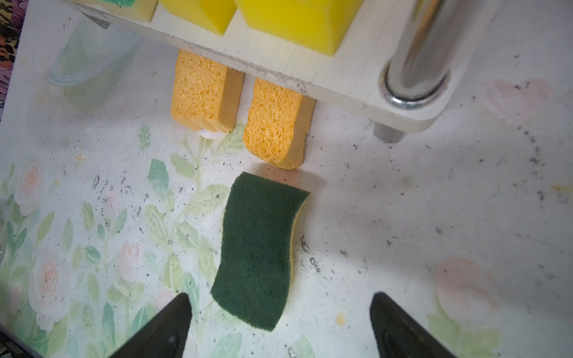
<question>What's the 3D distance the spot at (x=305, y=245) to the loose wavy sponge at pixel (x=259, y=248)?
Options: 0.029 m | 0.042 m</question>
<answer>0.042 m</answer>
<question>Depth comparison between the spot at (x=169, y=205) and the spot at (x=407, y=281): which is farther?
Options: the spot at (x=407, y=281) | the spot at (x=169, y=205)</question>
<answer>the spot at (x=169, y=205)</answer>
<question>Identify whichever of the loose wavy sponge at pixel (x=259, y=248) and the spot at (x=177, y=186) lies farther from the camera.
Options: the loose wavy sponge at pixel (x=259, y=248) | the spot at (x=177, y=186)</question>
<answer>the spot at (x=177, y=186)</answer>
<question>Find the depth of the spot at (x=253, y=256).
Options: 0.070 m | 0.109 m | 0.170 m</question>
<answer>0.170 m</answer>
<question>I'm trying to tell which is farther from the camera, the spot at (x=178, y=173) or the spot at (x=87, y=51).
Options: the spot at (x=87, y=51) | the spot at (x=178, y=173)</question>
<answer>the spot at (x=87, y=51)</answer>
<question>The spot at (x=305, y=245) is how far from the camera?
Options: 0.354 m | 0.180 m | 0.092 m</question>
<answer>0.180 m</answer>
